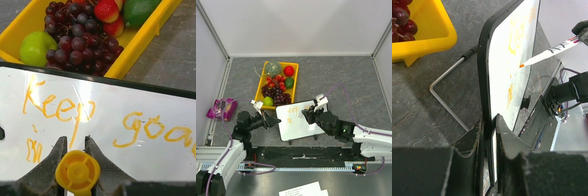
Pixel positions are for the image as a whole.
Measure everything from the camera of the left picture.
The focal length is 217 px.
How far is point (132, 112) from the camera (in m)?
0.192
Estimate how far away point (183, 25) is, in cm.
36.8
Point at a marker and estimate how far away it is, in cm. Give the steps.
Position in the image: (77, 173)
Edges: (56, 167), (96, 183)
Span in the image = sqrt((96 - 56)^2 + (183 - 167)^2) = 43 px
True span ≈ 1.5 cm
Distance from the camera = focal length * true span / span in the image = 217 * 1.5 / 43 = 7.6 cm
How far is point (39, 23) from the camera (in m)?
0.441
